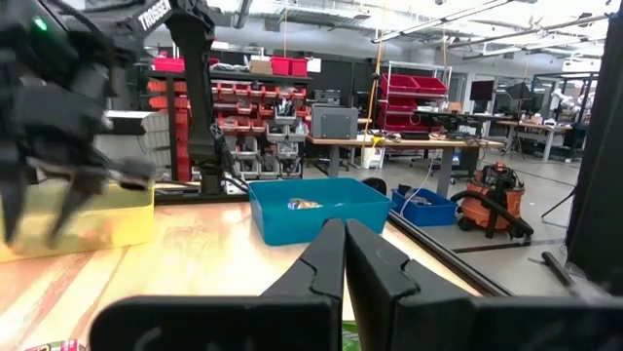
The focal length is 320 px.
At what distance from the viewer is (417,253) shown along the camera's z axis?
53.8 centimetres

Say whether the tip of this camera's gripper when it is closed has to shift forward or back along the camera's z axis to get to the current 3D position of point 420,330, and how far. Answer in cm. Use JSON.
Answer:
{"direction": "back", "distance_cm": 6.1}

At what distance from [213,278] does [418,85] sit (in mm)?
3617

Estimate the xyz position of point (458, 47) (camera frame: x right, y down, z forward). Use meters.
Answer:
(2.251, -2.008, 4.854)

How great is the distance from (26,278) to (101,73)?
29.9 centimetres

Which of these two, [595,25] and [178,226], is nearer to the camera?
[178,226]

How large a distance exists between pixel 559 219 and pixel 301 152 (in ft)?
8.396

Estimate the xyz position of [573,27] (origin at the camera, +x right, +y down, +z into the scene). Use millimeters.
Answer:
(3898, -2223, 4661)

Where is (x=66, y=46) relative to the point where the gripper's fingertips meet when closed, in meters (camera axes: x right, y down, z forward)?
(-0.272, -0.157, 0.221)

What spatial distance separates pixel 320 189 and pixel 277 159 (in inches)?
64.63

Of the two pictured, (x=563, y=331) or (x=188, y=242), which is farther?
(x=188, y=242)

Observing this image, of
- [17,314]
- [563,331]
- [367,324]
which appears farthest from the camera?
[17,314]

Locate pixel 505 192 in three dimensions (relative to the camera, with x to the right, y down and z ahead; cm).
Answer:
(149.7, 12.2, 242.8)

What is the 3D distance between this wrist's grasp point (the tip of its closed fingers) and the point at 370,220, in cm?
50.1

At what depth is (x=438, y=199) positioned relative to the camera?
2741 mm

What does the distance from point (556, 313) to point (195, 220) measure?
66.3 cm

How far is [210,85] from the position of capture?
661 mm

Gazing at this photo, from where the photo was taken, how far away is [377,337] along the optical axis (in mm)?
70

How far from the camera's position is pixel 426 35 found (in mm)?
4816

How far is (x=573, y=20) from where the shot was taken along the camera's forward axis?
176.69 inches

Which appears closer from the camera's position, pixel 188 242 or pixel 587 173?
pixel 188 242

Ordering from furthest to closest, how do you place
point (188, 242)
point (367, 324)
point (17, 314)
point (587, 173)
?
point (587, 173) → point (188, 242) → point (17, 314) → point (367, 324)

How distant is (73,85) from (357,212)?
0.450m

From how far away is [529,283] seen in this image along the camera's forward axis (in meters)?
1.884

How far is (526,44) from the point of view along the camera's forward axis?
4.806m

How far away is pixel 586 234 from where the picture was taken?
2001mm

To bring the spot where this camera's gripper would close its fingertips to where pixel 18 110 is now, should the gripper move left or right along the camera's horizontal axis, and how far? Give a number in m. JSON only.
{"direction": "left", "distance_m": 0.268}
